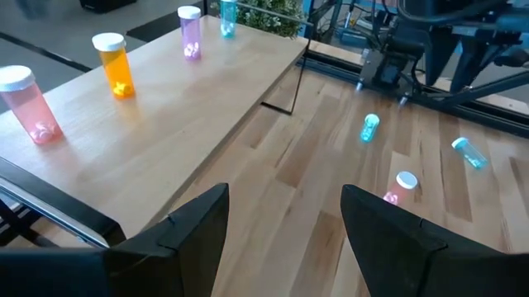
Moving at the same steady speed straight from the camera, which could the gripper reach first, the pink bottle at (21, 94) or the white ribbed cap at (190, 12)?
The pink bottle.
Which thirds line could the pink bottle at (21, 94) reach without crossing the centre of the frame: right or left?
Left.
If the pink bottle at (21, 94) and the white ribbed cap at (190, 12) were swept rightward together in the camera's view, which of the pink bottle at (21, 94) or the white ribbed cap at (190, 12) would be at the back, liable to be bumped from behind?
The pink bottle.
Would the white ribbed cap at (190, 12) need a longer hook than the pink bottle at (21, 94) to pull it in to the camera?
Yes.
